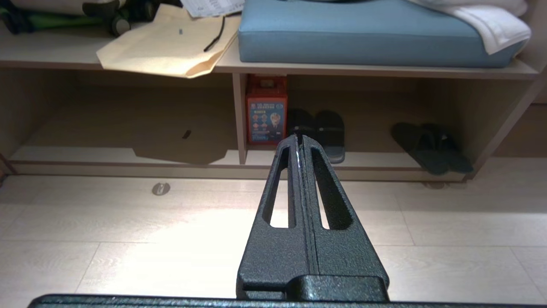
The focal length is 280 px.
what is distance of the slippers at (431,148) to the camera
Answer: 98.2 centimeters
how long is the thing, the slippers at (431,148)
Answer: 26.5 centimeters
